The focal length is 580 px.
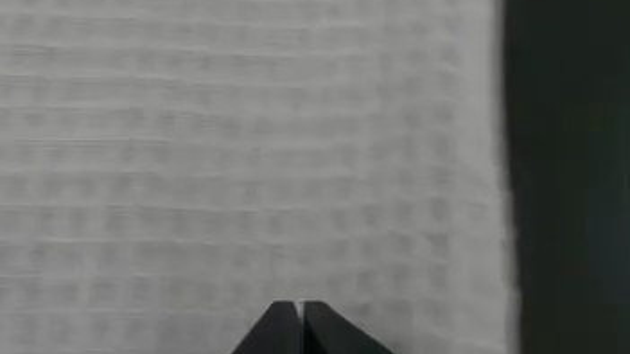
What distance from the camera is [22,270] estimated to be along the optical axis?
11.4 cm

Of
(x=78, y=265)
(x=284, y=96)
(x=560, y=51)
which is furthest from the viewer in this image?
(x=560, y=51)

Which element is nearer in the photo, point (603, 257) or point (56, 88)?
point (56, 88)

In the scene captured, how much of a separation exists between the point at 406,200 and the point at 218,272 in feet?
0.157

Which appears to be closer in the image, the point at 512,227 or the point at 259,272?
the point at 259,272

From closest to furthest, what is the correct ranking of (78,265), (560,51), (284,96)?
(78,265) < (284,96) < (560,51)

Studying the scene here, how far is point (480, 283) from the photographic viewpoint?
14.0 cm

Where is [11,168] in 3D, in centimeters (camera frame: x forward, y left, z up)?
(12.0, 6.6, 0.2)

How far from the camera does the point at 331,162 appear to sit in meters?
0.138

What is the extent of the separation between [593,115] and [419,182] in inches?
2.15

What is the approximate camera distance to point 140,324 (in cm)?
11.7

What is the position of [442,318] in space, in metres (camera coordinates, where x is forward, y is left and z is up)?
(0.135, -0.029, -0.033)

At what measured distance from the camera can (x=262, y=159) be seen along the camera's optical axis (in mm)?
134

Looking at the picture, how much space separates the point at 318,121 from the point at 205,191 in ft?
0.105

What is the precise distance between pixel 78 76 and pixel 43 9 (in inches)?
0.72

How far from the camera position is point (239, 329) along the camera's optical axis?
12.2cm

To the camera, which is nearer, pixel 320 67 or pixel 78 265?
pixel 78 265

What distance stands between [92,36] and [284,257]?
6.7 cm

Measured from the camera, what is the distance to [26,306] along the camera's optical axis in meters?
0.112

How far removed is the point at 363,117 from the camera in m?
0.144

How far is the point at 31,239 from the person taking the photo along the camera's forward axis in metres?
0.117

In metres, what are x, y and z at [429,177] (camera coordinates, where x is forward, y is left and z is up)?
(0.144, -0.027, 0.000)
